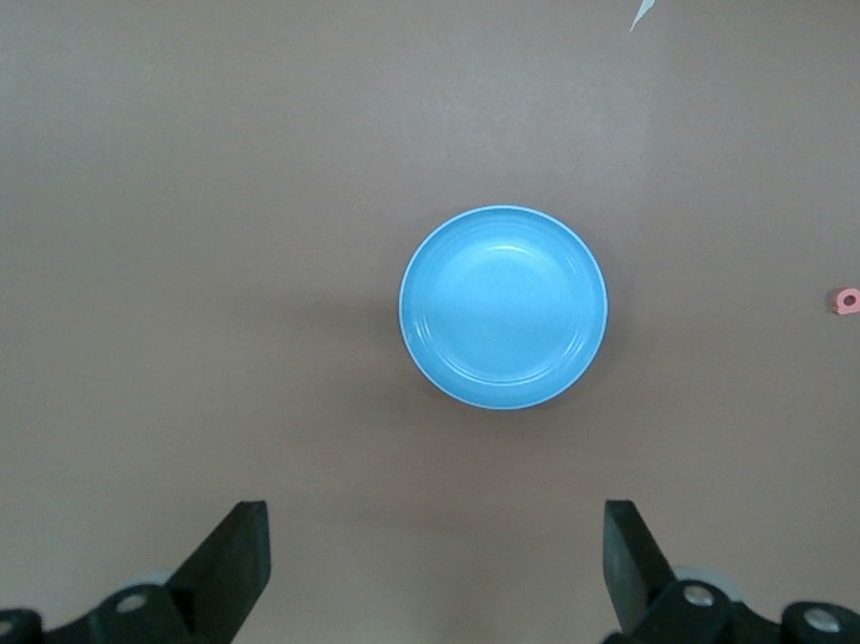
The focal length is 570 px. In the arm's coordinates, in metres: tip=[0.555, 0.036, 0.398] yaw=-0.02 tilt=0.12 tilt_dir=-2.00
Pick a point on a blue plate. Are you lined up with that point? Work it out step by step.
Blue plate: at (504, 292)
Spot straight below the gripper: (483, 280)
Gap right in the image ≈ 0.019 m
Gap up in the image ≈ -0.013 m
Image right, in the arm's axes = (cos(yaw), sin(yaw)) = (cos(-0.02), sin(-0.02)) = (1.000, -0.020)
Image up, in the arm's axes = (-sin(yaw), cos(yaw)) = (0.020, 1.000)
Move = gap right · image right + gap up · image up = 0.019 · (1.000, -0.020) + (-0.013) · (0.020, 1.000) = (0.019, -0.013) m
Target = tip + move = (0.555, 0.036) + (0.019, -0.013) = (0.574, 0.023) m
Distance to move = √(0.019² + (-0.013)²) = 0.023 m
Lined up (within 0.02 m)? 0.023 ≥ 0.02, so no
